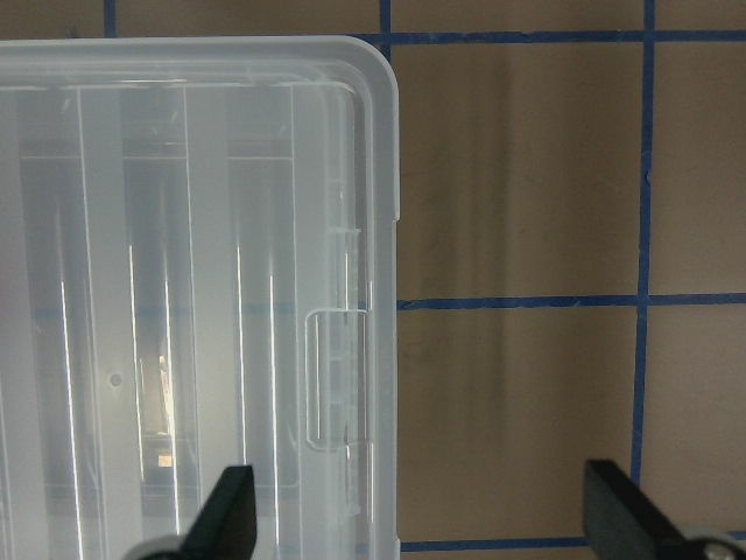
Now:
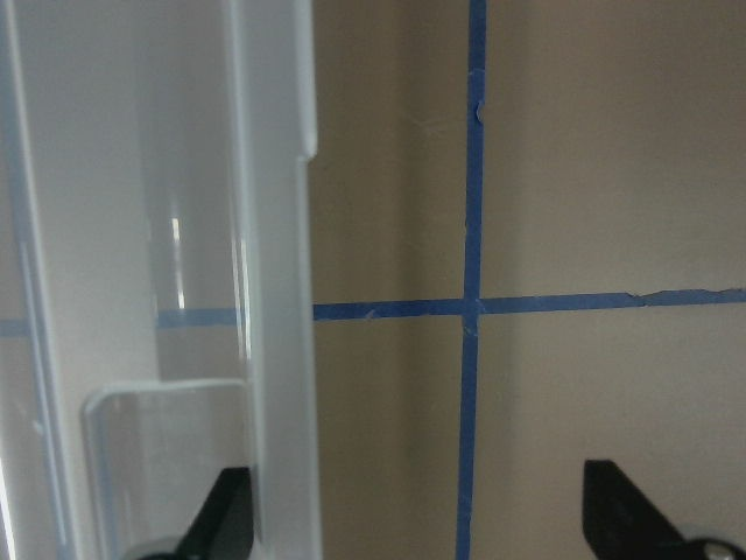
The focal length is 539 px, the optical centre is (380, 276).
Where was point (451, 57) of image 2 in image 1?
[631, 145]
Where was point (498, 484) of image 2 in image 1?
[661, 425]
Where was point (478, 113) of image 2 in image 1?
[647, 178]
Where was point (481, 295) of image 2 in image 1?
[650, 293]
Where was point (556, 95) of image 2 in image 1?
[698, 165]
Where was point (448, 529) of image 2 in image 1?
[626, 455]
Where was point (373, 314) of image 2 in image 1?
[579, 303]
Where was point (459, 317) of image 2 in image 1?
[635, 307]
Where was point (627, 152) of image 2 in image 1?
out of view
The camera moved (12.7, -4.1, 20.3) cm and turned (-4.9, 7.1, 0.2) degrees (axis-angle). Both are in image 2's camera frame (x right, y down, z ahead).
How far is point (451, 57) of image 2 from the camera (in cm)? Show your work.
Match in image 1: (631, 145)
Lens distortion: small
With the camera's turn undone = (631, 145) rotated by (4.9, -7.1, -0.2) degrees = (558, 102)
Parallax in x = 558 - 451 = 107 px
Pixels from centre = 558 - 380 = 178 px
Depth = (focal length * move right - pixels from centre * move ahead) / parallax = (539 * 12.7 - 178 * 20.3) / 107 = (6845.3 - 3613.4) / 107 = 3231.9 / 107 = 30.2 cm
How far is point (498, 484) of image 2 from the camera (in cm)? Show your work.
Match in image 1: (661, 425)
Lens distortion: small
With the camera's turn undone = (661, 425) rotated by (4.9, -7.1, -0.2) degrees = (577, 369)
Parallax in y = 369 - 484 = -115 px
Pixels from centre = 369 - 276 = 93 px
Depth = (focal length * move down - pixels from centre * move ahead) / parallax = (539 * (-4.1) - 93 * 20.3) / (-115) = (-2209.9 - 1887.9) / (-115) = -4097.8 / (-115) = 35.6 cm
